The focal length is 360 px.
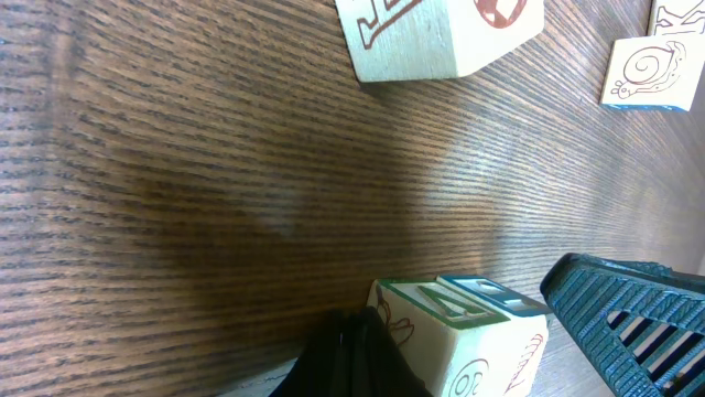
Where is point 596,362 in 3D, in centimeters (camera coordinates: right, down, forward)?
(7.0, 4.7, 10.2)

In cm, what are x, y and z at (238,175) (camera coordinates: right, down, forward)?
(-2.3, -0.5, 7.3)

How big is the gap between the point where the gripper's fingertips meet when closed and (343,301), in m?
0.007

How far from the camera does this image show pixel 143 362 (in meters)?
0.069

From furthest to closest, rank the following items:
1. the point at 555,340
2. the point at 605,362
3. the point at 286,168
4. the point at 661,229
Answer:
the point at 661,229 > the point at 555,340 > the point at 605,362 > the point at 286,168

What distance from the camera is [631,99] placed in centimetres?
17.1

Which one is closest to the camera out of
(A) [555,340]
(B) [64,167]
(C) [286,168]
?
(B) [64,167]

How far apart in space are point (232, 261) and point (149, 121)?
0.105 feet

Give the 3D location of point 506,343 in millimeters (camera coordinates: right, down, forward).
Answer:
(42, 40, 98)

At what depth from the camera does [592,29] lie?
155 mm

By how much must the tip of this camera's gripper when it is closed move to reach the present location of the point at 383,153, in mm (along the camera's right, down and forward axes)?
(9, -46, 0)

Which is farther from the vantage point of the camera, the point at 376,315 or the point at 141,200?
the point at 376,315

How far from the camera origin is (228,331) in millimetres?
79

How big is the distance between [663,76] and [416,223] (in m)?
0.147

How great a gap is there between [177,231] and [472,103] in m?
0.093

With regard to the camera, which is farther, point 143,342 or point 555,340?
point 555,340

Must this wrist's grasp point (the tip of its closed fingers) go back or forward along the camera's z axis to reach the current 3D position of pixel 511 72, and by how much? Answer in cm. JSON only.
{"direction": "forward", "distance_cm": 2.9}

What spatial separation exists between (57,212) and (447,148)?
0.316 ft

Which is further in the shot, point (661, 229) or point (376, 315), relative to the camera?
point (661, 229)

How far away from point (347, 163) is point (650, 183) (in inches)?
12.03

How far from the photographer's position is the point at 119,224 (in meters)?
0.061

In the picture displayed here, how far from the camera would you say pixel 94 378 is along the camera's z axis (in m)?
0.064

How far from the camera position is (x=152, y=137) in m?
0.062

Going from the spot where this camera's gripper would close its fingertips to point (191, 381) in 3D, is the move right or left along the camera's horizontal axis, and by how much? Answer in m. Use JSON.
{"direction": "left", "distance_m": 0.034}

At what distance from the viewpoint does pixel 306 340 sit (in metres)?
0.094

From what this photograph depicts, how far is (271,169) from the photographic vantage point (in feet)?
0.251

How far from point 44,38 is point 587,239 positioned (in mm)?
253
